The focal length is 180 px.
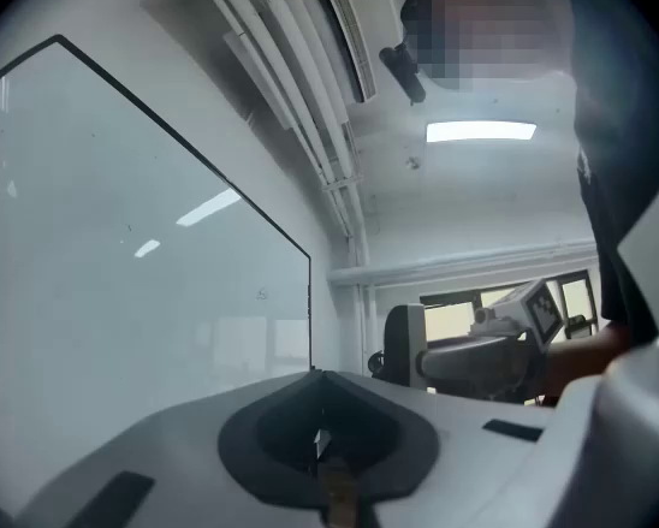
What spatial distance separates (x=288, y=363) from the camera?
2.102 ft

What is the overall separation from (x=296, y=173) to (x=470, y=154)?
2.370 meters

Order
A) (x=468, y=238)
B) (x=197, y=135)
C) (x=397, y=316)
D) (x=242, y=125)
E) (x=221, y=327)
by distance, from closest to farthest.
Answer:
(x=397, y=316) < (x=221, y=327) < (x=197, y=135) < (x=242, y=125) < (x=468, y=238)

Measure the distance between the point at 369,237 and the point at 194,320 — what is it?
2640mm

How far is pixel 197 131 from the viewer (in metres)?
0.697

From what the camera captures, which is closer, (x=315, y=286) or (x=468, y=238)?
(x=315, y=286)

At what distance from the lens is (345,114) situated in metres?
1.321

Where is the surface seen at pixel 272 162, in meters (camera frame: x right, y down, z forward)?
(-0.470, -0.859, 1.404)

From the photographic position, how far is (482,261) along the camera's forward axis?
185.5cm

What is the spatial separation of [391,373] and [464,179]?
3397 mm

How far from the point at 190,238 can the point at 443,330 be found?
9.844ft

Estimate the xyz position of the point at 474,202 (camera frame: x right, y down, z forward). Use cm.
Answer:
(242.4, -107.5, 256.8)

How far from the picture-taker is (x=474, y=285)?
2.344 m

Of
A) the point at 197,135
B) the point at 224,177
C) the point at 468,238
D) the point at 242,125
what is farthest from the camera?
the point at 468,238

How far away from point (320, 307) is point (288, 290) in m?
1.279

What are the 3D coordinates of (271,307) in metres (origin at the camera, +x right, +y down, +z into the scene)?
(-0.208, 0.153, 0.615)

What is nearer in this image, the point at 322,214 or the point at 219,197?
the point at 219,197

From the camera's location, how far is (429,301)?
8.028 ft

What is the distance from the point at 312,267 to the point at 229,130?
1407mm

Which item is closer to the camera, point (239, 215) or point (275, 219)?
point (239, 215)

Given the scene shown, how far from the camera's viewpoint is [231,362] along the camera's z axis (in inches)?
15.68

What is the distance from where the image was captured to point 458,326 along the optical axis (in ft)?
7.619

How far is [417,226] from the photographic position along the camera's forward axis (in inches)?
103.79
